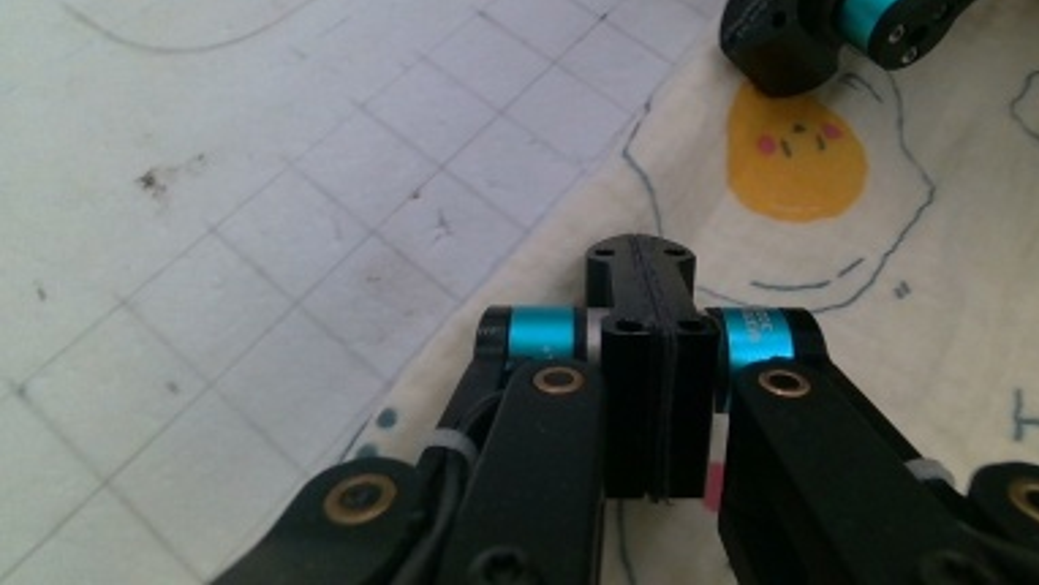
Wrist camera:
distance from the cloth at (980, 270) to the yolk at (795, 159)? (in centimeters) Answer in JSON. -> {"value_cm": 4.7}
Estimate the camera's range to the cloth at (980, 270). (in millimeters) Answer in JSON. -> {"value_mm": 127}
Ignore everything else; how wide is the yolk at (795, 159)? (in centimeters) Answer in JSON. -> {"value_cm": 3.2}
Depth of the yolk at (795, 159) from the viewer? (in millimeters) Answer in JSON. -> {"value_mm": 128}
